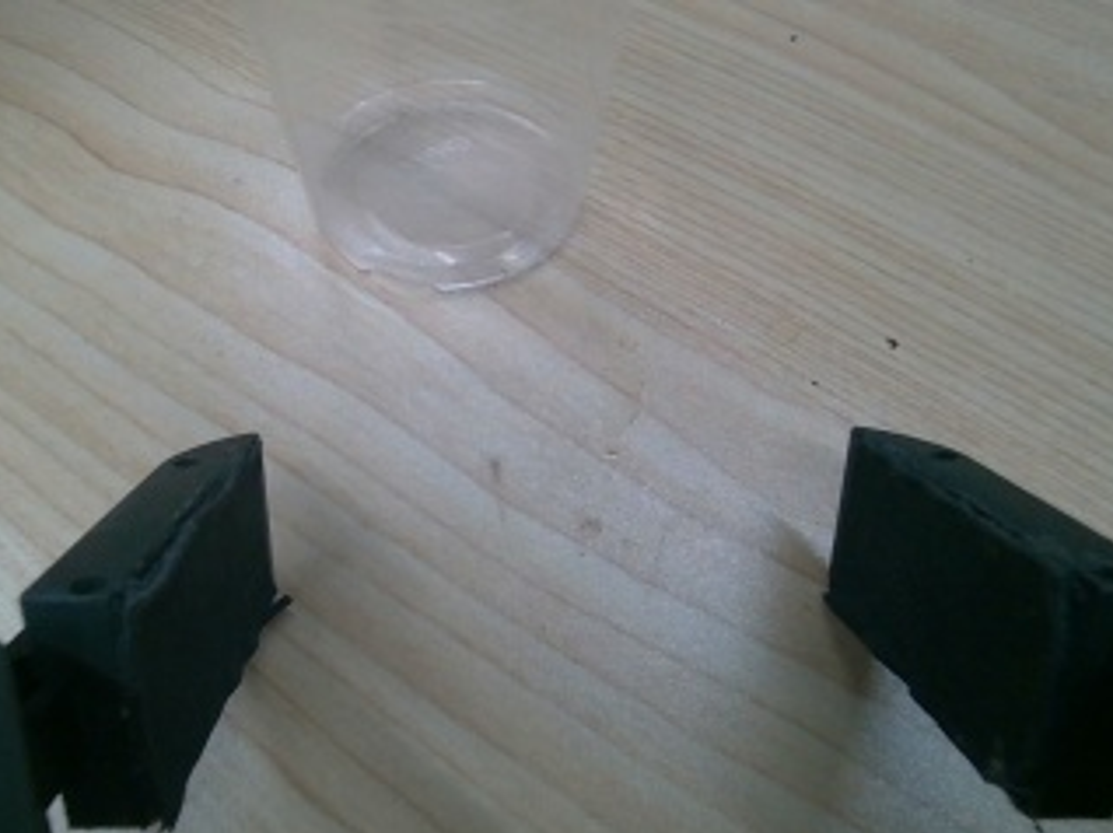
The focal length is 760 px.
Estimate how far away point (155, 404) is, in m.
0.12
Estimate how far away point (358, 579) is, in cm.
10.3
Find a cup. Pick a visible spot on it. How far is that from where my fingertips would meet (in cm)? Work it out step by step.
Where the fingertips would meet: at (545, 464), depth ≈ 11.2 cm
Cup: at (439, 92), depth ≈ 9.7 cm
Forward = object depth - fingertip depth = 9.7 - 11.2 = -1.5 cm
Right of the fingertips ≈ -1.5 cm
Down from the fingertips ≈ -4.8 cm
Total distance = sqrt(forward^2 + right^2 + down^2) = sqrt((-1.5)^2 + (-1.5)^2 + (-4.8)^2) = 5.2 cm
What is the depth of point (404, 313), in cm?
12.5
